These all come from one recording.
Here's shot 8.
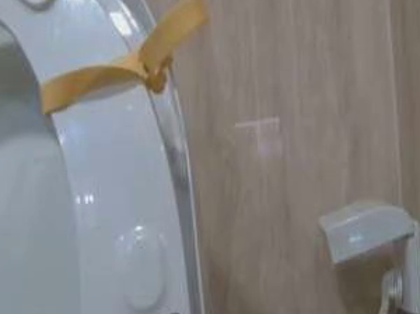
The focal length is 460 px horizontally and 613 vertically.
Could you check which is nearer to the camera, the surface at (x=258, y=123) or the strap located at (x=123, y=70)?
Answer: The strap located at (x=123, y=70).
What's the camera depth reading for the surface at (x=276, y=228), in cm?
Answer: About 68.2 cm.
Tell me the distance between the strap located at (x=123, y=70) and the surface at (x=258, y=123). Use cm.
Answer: About 35.4 cm.
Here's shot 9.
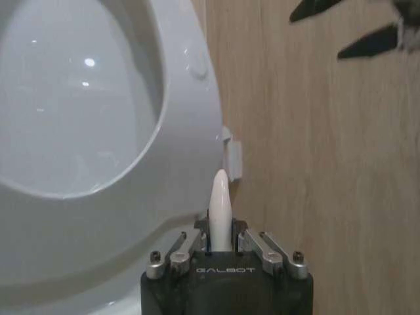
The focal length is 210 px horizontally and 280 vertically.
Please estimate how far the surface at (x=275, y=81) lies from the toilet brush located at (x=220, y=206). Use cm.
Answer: About 48.5 cm.
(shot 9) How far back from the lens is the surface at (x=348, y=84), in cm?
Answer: About 44.9 cm.
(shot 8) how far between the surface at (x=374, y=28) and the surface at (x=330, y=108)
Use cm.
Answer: About 11.9 cm.
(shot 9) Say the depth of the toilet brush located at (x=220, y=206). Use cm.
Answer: About 18.3 cm.
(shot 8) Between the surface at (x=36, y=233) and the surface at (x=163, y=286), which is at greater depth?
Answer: The surface at (x=36, y=233).
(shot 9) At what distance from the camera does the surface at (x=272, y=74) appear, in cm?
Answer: About 60.2 cm.
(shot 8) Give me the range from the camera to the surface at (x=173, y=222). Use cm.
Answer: About 33.7 cm.
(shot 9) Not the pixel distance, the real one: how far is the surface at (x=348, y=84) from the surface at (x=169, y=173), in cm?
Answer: About 42.2 cm.
